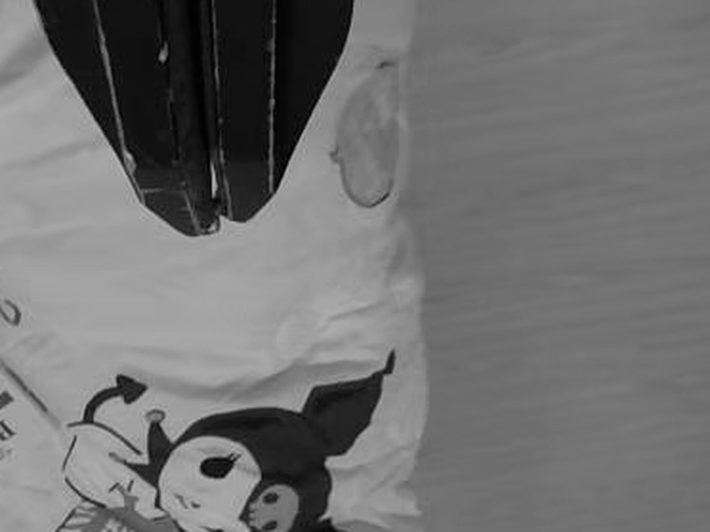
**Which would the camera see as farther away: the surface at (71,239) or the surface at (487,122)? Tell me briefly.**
The surface at (487,122) is further away.

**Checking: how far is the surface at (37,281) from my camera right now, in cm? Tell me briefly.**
Approximately 40 cm.

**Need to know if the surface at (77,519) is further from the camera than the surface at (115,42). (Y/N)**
Y.

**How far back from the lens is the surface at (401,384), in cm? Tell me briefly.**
That's 55 cm.

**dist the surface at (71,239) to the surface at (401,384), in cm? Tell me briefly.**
Just about 26 cm.

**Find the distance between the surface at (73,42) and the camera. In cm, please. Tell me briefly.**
The camera is 7 cm from the surface at (73,42).

